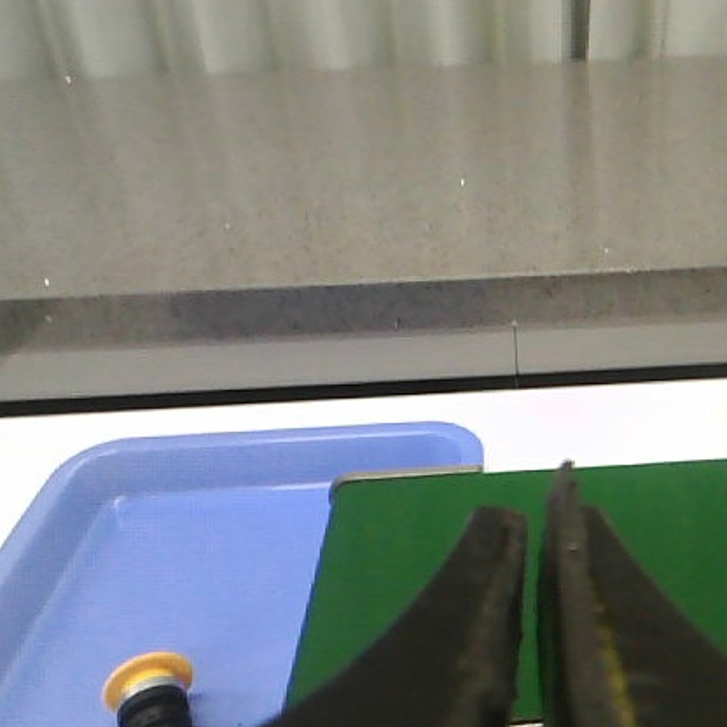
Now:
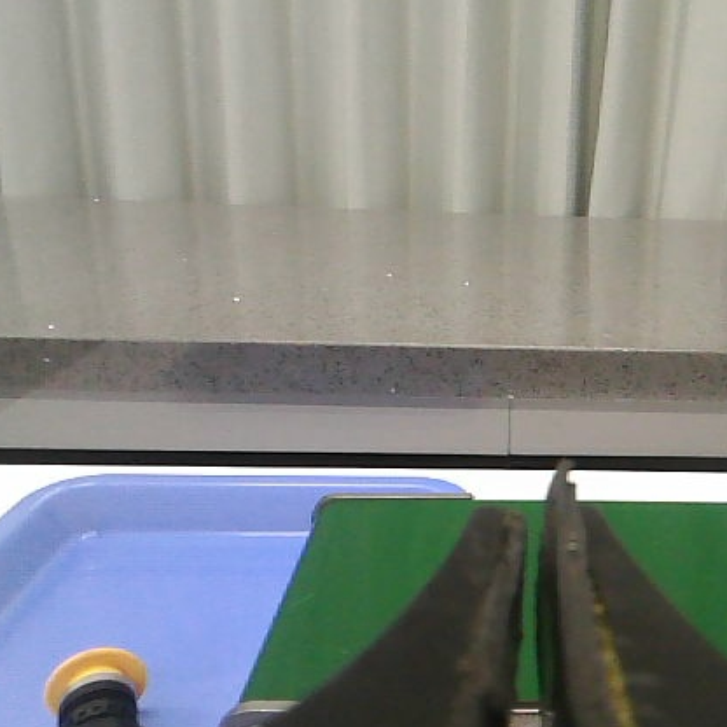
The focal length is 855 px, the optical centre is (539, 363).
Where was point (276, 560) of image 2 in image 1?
[305, 520]
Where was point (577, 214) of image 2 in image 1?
[575, 55]
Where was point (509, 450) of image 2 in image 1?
[517, 369]
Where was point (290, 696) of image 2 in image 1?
hidden
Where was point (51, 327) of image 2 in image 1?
[47, 282]
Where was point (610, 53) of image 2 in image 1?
out of view
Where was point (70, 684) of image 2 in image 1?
[126, 689]
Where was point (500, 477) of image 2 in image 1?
[510, 400]
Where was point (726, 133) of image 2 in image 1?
out of view
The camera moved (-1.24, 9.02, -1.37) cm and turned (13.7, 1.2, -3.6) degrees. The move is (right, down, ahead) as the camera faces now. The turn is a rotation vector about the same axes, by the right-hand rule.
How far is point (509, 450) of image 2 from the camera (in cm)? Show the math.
Same point in image 1: (517, 369)
Lens distortion: small
Without the rotation = (517, 369) rotated by (-13.7, -1.2, 3.6) degrees = (491, 576)
Shift in y = 576 − 450 = 126 px
Pixels from centre = 576 − 363 = 213 px
Depth = (focal length × move down − pixels from centre × move ahead) ÷ shift = (855 × 9.02 − 213 × (-1.37)) ÷ 126 = (7712.1 − (-291.81)) ÷ 126 = 8003.91 ÷ 126 = 63.5 cm
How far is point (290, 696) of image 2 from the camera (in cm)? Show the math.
Same point in image 1: hidden, so can't triangulate
Depth ≈ 30.1 cm
